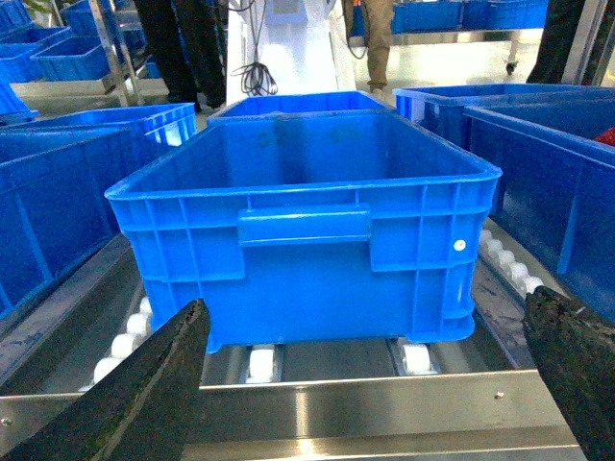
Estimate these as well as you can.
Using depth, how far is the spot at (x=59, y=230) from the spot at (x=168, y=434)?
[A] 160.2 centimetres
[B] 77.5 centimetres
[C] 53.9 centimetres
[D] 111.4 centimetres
C
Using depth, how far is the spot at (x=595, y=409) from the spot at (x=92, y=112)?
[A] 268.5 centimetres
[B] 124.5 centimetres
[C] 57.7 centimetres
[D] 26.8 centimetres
B
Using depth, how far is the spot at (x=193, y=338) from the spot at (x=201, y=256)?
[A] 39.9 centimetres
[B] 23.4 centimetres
B
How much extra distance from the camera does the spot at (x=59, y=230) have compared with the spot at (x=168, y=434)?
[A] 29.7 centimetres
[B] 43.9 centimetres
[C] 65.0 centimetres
B
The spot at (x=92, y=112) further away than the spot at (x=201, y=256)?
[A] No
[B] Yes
B
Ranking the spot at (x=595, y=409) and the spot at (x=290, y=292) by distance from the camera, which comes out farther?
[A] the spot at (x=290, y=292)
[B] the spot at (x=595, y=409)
A
